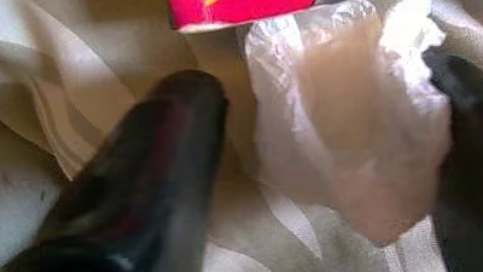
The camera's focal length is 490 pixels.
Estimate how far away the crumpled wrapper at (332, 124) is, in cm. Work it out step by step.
True size ≈ 3.5 cm
Opposite edges: (256, 134), (450, 111)
Apparent size = √((450 − 256)² + (134 − 111)²) = 195 px
Distance = focal length × true size / apparent size = 490 × 3.5 / 195 = 8.8 cm
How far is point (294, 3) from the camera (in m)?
0.080
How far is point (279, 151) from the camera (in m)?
0.088
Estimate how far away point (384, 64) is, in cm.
8.1
